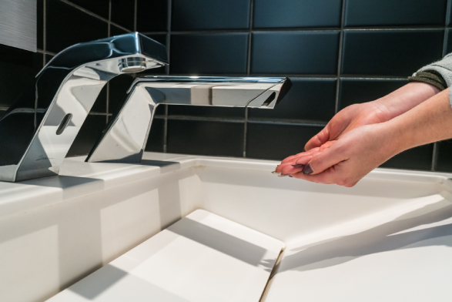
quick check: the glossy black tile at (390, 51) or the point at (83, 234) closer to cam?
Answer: the point at (83, 234)
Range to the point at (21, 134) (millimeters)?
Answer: roughly 412 millimeters
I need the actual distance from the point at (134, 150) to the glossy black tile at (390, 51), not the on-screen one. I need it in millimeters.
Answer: roughly 524 millimeters
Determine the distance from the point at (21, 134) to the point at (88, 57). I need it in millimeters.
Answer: roughly 118 millimeters
